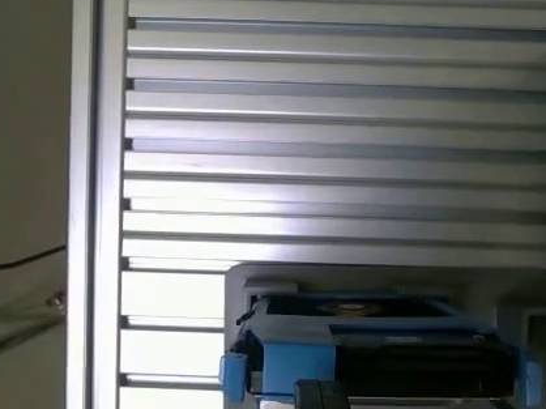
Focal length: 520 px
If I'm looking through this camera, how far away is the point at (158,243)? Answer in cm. 34.5
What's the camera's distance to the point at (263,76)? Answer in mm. 348
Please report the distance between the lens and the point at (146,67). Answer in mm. 352
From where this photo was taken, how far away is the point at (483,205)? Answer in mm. 338
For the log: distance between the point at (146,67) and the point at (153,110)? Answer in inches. 1.1
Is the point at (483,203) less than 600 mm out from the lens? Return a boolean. true
